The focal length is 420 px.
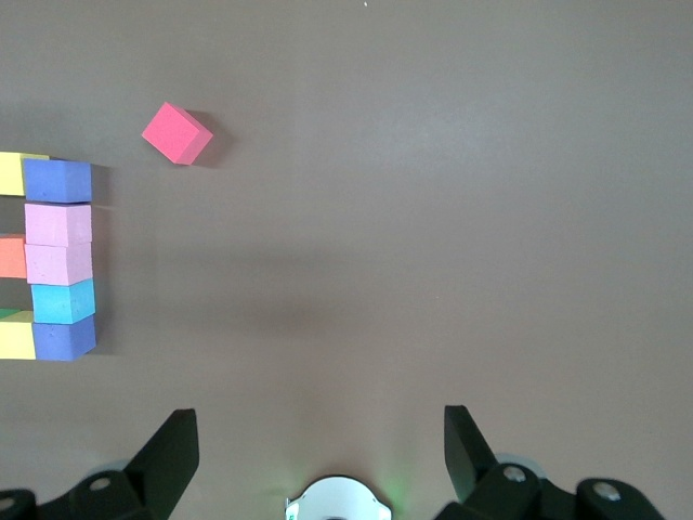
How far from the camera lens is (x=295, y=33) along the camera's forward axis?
0.61 m

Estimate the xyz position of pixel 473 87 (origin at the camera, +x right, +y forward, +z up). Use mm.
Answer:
(186, 621, 260)

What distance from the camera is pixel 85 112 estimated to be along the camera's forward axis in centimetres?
63.8

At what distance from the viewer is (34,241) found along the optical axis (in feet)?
2.01

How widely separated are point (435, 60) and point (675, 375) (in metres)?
0.65

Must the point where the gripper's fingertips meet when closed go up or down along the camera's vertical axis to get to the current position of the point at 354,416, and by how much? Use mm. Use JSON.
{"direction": "down", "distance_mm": 208}

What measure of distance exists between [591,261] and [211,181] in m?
0.62

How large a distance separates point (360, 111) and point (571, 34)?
0.33 m

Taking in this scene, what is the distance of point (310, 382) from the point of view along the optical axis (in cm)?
71.5

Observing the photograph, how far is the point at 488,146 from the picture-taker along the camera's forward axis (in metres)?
0.64

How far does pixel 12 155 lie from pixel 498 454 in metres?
0.90

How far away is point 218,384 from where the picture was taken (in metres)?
0.72

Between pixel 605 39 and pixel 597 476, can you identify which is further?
pixel 597 476

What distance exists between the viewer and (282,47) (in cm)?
61.6

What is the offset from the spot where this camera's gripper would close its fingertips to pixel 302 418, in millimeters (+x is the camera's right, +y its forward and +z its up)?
(-70, 564, -213)

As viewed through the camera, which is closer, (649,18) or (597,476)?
(649,18)

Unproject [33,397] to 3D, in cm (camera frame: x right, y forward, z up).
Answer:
(-55.7, 73.2, -23.9)

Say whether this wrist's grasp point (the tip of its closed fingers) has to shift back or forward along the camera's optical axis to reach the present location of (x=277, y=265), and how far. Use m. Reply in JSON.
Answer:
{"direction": "forward", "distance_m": 0.514}

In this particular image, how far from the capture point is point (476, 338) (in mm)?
694

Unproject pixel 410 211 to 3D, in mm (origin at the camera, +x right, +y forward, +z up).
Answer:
(97, 658, 78)

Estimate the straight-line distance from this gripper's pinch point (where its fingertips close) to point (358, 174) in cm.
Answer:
52.3

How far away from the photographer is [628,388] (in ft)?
2.31

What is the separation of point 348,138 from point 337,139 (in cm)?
1.7

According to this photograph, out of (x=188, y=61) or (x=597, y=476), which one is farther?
(x=597, y=476)

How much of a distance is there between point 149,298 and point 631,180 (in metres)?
0.79
